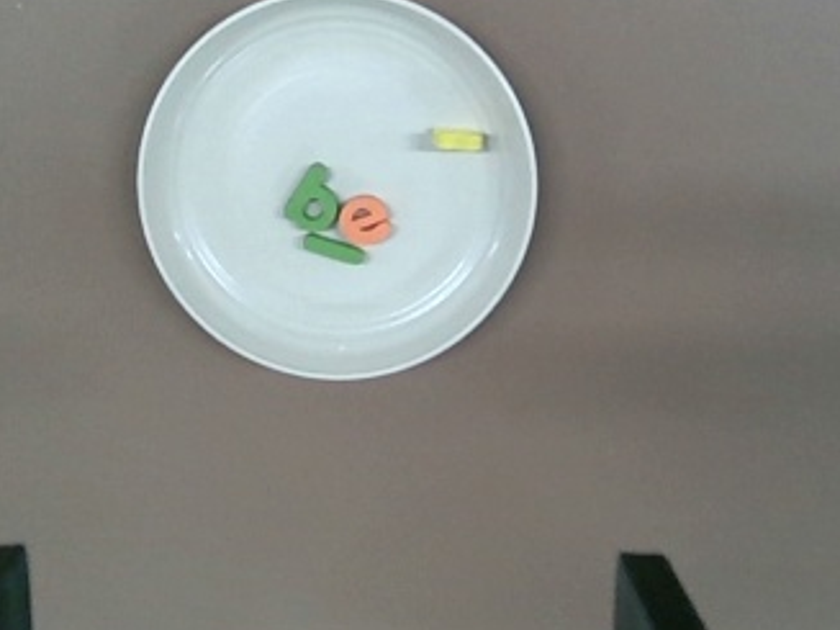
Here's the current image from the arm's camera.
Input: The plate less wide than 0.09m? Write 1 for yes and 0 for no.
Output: 0
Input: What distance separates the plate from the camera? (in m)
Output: Roughly 0.498m.
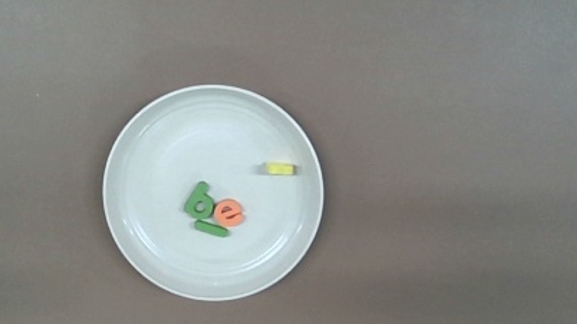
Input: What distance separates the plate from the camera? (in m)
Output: Roughly 0.498m.
